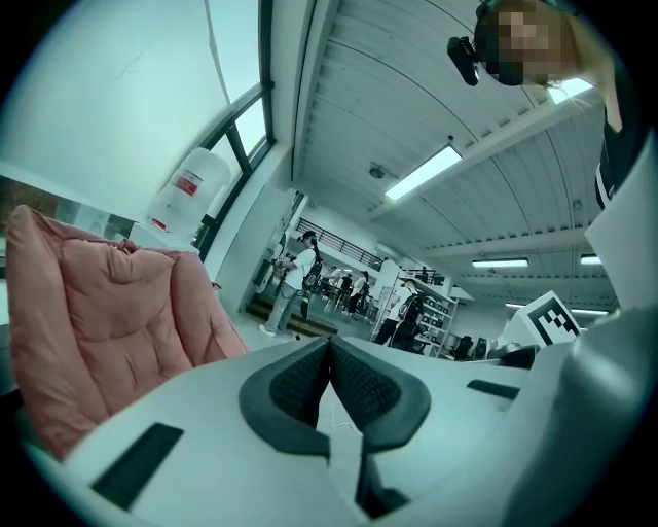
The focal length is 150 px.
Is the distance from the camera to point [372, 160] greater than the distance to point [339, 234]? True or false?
false
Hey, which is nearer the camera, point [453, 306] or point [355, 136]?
The nearer to the camera, of point [453, 306] and point [355, 136], is point [355, 136].
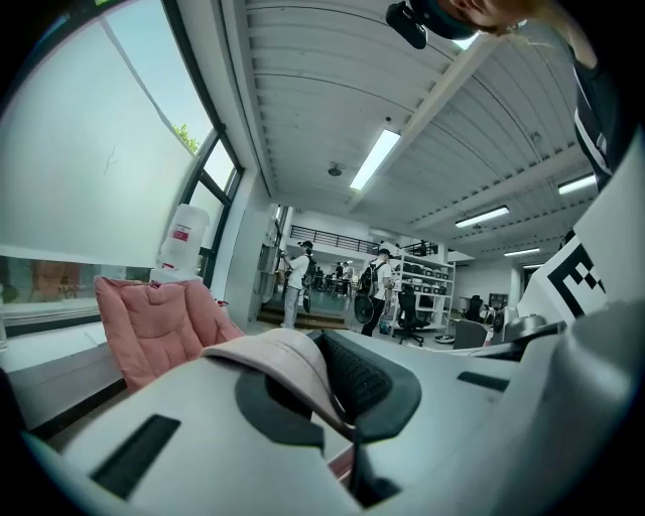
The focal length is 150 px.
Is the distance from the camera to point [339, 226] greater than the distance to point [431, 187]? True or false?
true
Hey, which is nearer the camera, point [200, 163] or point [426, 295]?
The nearer to the camera, of point [200, 163] and point [426, 295], is point [200, 163].
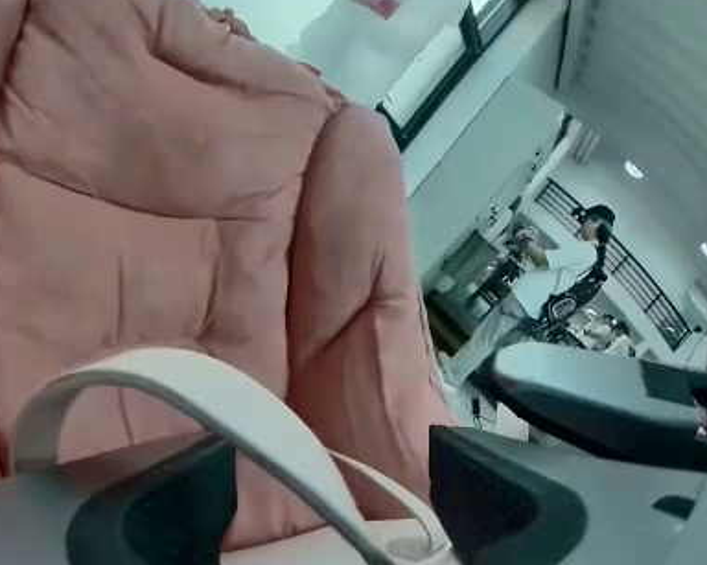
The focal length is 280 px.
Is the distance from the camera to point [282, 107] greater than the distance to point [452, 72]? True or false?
false
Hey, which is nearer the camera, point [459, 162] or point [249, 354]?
The nearer to the camera, of point [459, 162] and point [249, 354], is point [249, 354].
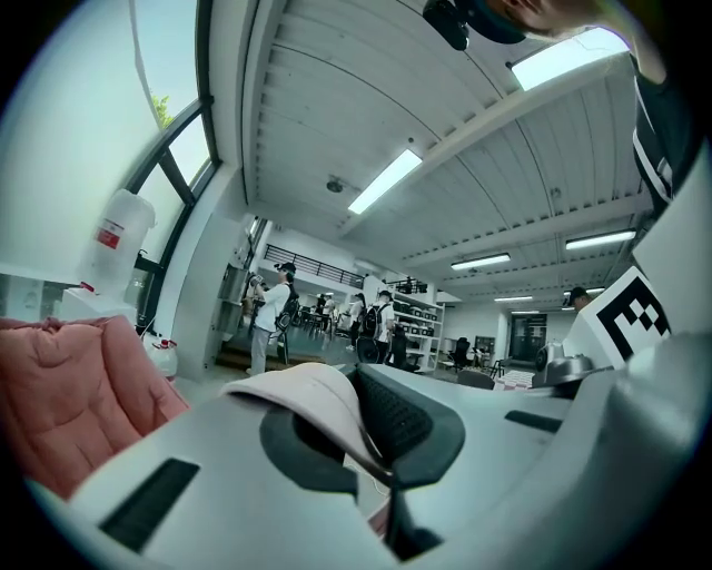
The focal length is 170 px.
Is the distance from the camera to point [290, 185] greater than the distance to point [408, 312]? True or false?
false
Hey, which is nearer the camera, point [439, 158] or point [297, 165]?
The nearer to the camera, of point [439, 158] and point [297, 165], is point [439, 158].
